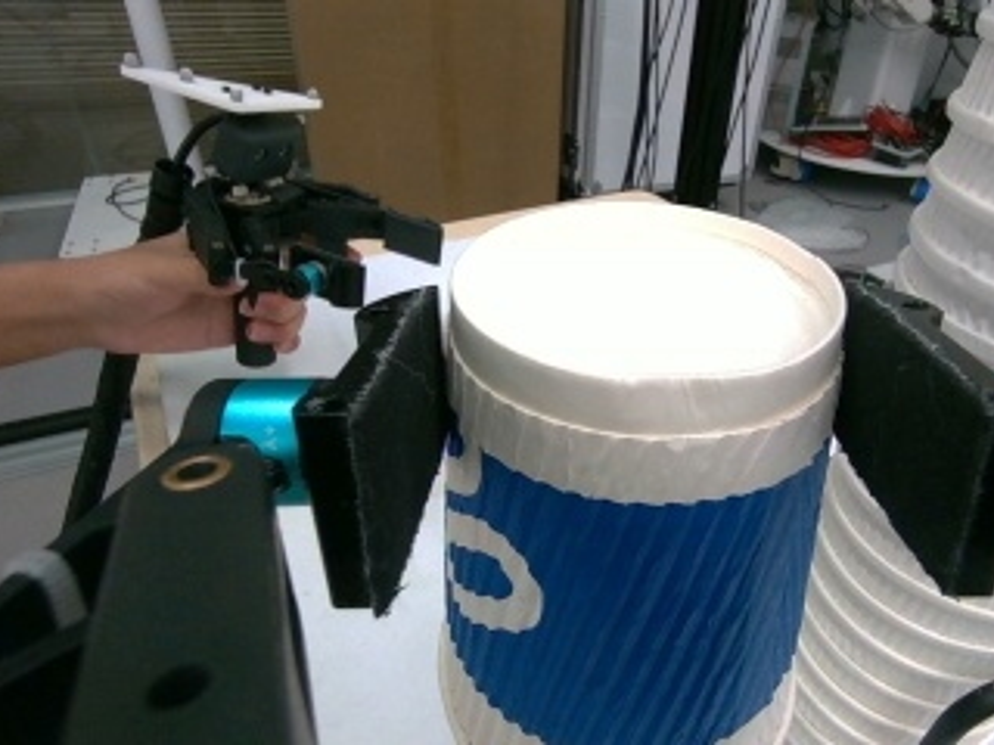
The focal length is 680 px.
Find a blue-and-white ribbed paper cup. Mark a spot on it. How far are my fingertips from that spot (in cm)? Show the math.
Where the fingertips would meet: at (640, 411), depth ≈ 11.2 cm
Blue-and-white ribbed paper cup: at (647, 315), depth ≈ 9.0 cm
Forward = object depth - fingertip depth = 9.0 - 11.2 = -2.2 cm
Right of the fingertips ≈ -0.1 cm
Down from the fingertips ≈ -1.4 cm
Distance = sqrt(forward^2 + right^2 + down^2) = sqrt((-2.2)^2 + (-0.1)^2 + (-1.4)^2) = 2.6 cm
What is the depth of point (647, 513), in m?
0.08
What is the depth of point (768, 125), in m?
3.06
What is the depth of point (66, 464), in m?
1.32
